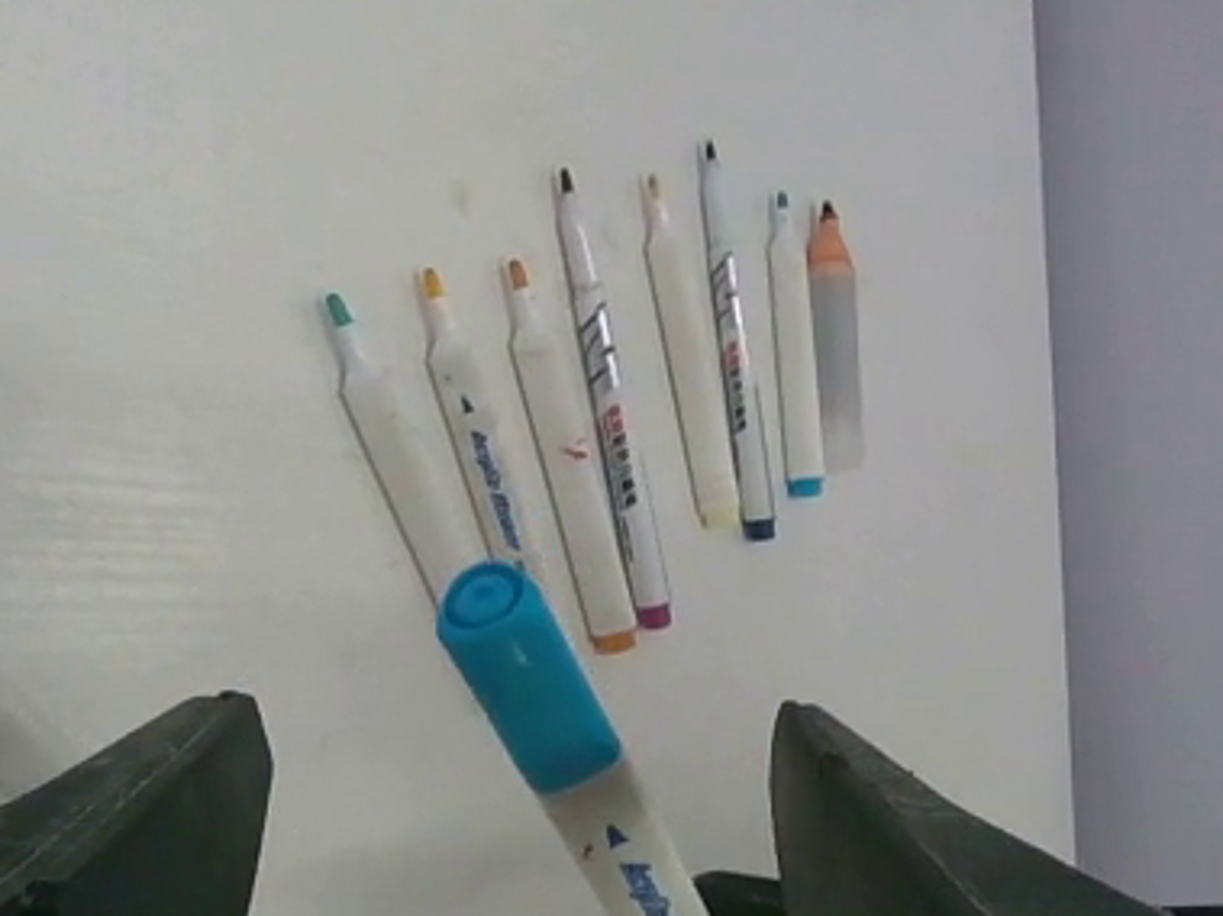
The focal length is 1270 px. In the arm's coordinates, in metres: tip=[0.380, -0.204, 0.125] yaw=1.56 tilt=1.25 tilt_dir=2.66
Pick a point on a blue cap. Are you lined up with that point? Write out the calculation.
Blue cap: pixel (498, 633)
Going straight down, the gripper lands at: (514, 720)
Gap right in the image: about -0.009 m
Gap up in the image: about 0.010 m
Image right, in the arm's axes = (cos(yaw), sin(yaw)) = (cos(1.56), sin(1.56)) = (0.011, 1.000)
Image up, in the arm's axes = (-sin(yaw), cos(yaw)) = (-1.000, 0.011)
Move = gap right * image right + gap up * image up = -0.009 * (0.011, 1.000) + 0.010 * (-1.000, 0.011) = (-0.010, -0.009) m
New position = tip + move = (0.380, -0.204) + (-0.010, -0.009) = (0.370, -0.213) m
Distance to move = sqrt((-0.010)^2 + (-0.009)^2) = 0.013 m
Lined up (within 0.02 m)? 0.013 < 0.02, so yes
